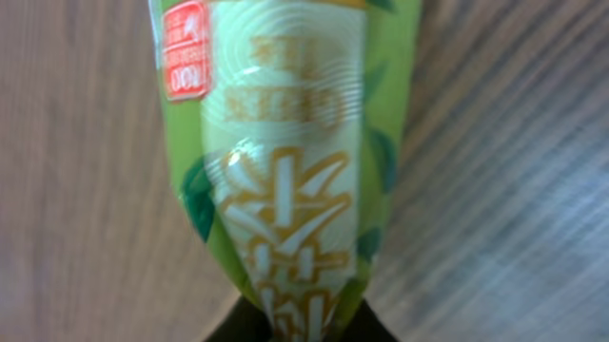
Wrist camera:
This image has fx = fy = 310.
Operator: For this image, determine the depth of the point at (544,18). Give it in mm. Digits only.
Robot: 86
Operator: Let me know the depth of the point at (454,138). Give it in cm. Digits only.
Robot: 10.2
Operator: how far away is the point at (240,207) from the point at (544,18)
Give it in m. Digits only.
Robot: 0.098
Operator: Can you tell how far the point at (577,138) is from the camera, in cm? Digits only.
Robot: 9.3
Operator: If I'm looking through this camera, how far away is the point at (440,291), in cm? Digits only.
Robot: 12.2
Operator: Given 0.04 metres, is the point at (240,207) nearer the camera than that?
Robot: Nope.
